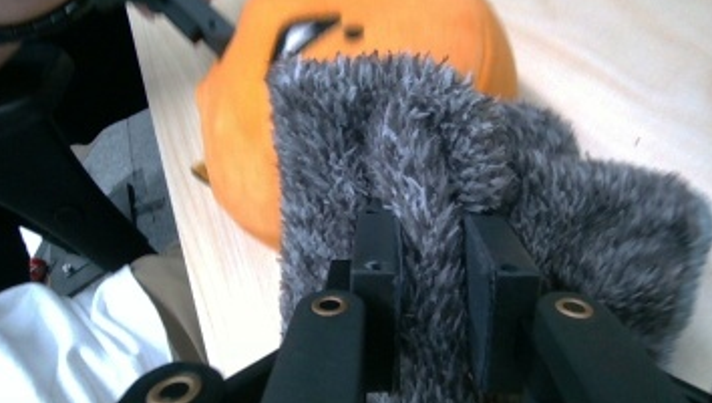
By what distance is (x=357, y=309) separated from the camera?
0.066 m

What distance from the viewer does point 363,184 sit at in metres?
0.094

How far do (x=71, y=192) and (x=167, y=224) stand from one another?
0.970m

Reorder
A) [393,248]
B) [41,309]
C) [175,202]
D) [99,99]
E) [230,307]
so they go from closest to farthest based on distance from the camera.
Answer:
[393,248] < [230,307] < [175,202] < [41,309] < [99,99]

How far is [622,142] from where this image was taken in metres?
0.174

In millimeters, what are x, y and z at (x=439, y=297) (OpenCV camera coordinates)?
(16, 18, 83)

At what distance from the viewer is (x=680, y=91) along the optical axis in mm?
175

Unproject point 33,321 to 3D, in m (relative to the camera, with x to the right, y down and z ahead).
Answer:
(-0.237, 0.088, 0.334)

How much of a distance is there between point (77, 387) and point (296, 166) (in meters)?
0.270

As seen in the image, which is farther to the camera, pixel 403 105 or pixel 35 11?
pixel 35 11

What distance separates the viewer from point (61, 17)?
0.975 ft

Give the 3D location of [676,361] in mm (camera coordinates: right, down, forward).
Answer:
(100, 50, 129)

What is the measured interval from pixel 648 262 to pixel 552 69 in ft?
0.481

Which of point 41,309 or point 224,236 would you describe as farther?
point 41,309

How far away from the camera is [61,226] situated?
1.558 feet

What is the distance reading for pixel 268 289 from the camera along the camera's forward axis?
0.206 m

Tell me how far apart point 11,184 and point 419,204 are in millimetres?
461

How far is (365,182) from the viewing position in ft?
0.307

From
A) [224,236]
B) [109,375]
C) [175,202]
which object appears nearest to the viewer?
[224,236]

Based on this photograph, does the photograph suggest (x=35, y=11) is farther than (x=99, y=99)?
No

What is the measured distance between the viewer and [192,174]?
275mm

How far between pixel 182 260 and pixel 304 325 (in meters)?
0.328

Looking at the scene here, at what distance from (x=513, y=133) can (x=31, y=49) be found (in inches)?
16.68
